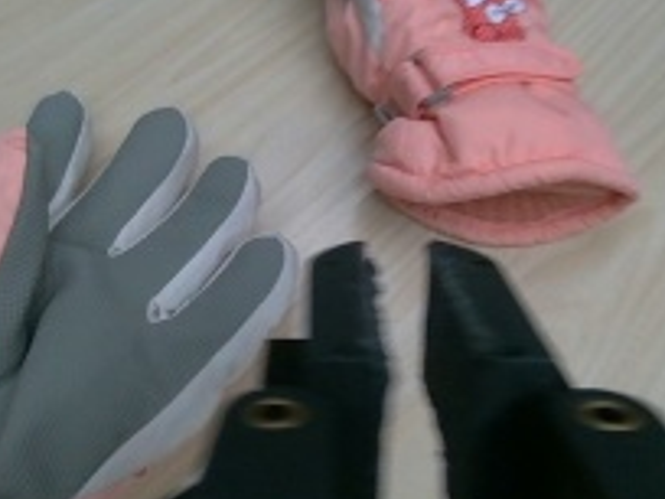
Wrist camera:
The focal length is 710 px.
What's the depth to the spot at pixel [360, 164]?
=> It's 29.4 cm away.
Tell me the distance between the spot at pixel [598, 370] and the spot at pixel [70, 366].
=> They're about 18.2 cm apart.
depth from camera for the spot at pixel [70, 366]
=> It's roughly 20.3 cm from the lens.
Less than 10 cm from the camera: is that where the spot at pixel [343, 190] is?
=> no
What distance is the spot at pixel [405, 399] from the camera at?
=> Roughly 24.8 cm from the viewpoint.
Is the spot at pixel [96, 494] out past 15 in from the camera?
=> no
